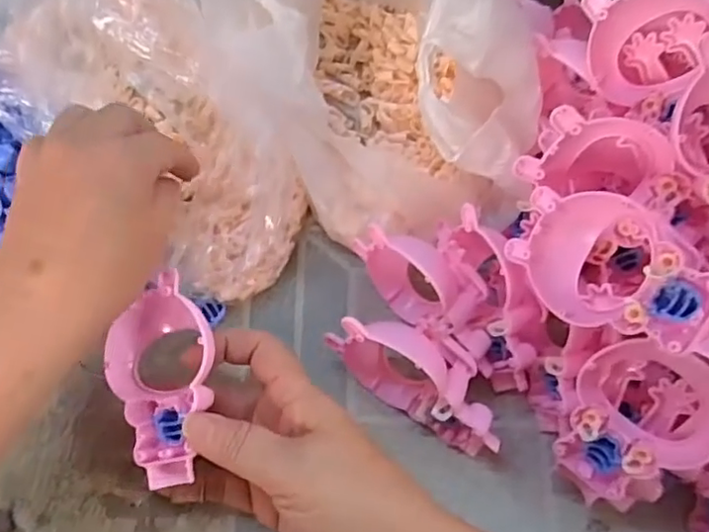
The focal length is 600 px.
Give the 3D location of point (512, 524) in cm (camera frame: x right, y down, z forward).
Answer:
(8.4, 13.8, 32.7)

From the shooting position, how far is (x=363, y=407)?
343 mm

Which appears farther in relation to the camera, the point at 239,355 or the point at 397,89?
the point at 397,89

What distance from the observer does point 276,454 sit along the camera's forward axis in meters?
0.26

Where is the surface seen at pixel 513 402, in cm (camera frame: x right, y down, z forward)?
(9.1, 7.9, 35.0)

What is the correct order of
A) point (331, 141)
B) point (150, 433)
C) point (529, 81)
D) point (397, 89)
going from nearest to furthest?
point (150, 433) → point (529, 81) → point (331, 141) → point (397, 89)

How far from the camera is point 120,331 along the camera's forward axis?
30.7cm

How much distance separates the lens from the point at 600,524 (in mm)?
332

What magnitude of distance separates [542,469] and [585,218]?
143mm

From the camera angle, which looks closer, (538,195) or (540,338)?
(538,195)

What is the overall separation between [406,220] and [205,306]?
0.432ft

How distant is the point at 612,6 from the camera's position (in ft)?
0.98

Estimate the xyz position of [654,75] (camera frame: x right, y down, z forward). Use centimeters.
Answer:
(16.1, -10.3, 33.2)

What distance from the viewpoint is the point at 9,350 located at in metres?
0.23

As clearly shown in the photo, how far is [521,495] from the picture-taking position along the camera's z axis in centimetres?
33.5

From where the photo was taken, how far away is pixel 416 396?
339 mm

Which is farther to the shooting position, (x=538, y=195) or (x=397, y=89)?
(x=397, y=89)

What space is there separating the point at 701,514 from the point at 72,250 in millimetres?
342

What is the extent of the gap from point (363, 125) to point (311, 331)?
148 mm

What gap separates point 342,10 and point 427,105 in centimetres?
14.2

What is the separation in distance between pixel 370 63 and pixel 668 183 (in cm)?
21.3

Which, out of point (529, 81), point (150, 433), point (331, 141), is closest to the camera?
point (150, 433)

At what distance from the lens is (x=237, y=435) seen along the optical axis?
0.27 metres
